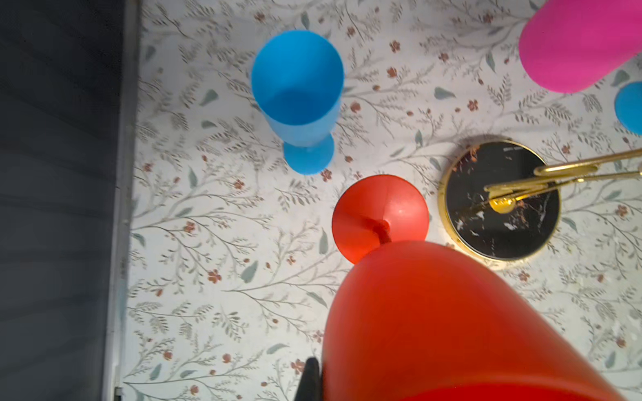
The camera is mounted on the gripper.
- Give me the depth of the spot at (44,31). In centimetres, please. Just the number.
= 34.9
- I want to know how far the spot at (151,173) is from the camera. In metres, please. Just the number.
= 0.407
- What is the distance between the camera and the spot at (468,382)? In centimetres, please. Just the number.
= 5.2
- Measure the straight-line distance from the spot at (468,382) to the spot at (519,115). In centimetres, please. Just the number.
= 46.4
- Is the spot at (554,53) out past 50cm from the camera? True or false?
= False.
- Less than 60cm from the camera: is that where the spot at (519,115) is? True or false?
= True.
